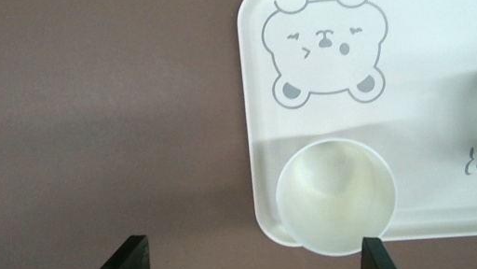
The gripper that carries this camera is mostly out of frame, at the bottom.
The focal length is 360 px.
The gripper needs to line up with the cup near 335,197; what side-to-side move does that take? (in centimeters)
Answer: About 6.0 cm to the right, I think.
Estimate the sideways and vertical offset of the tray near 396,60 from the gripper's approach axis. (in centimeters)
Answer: Move the gripper 10.8 cm to the right and 9.9 cm up.
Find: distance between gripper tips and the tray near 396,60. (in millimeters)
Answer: The gap is 205 mm.
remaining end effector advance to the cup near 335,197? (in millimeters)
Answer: Approximately 146 mm.
